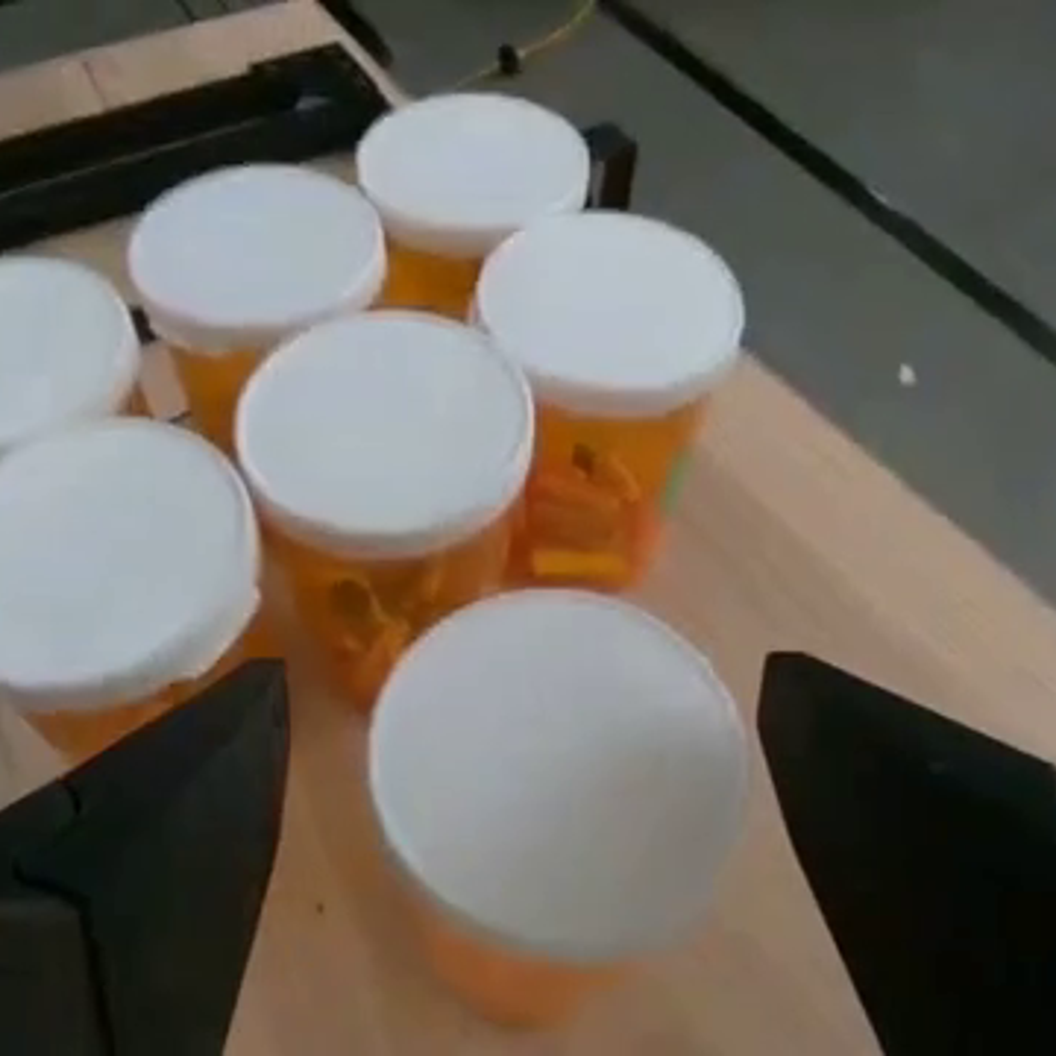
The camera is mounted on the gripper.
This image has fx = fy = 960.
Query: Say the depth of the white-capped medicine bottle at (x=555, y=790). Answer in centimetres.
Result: Roughly 10.9 centimetres
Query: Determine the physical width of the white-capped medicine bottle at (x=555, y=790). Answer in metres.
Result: Roughly 0.045 metres
